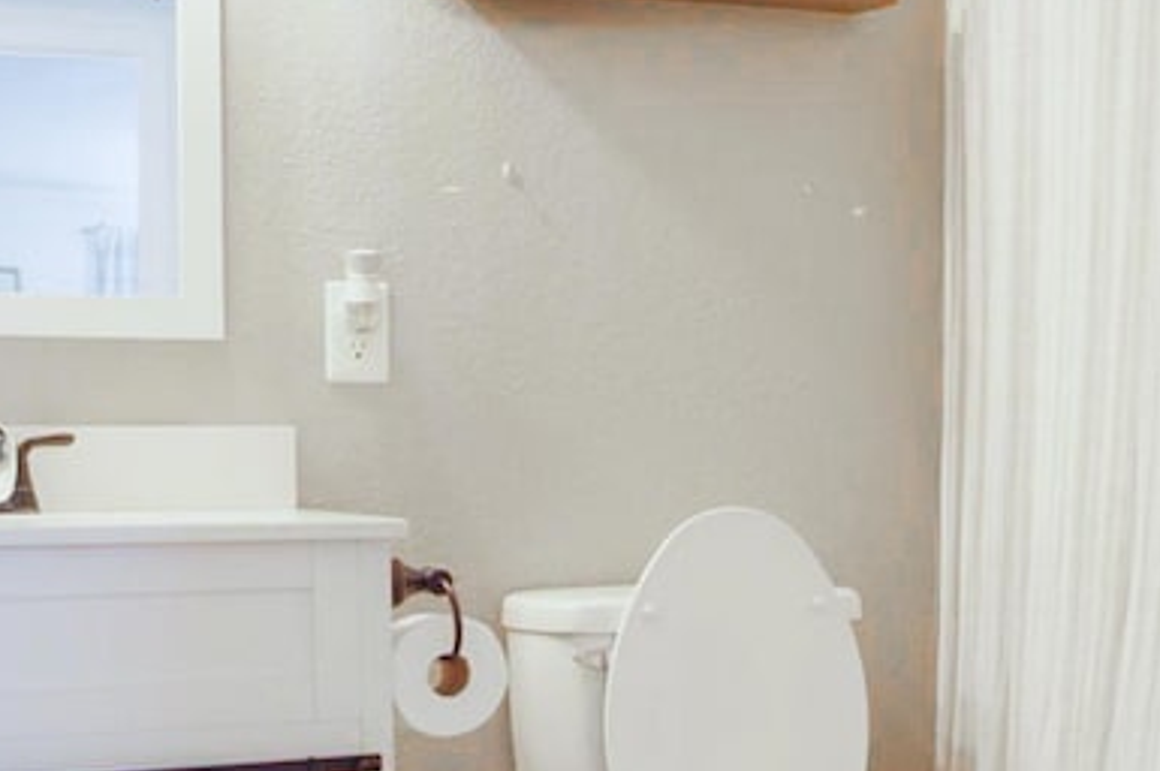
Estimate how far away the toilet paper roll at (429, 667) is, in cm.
186.0
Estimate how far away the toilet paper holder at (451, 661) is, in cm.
188.3
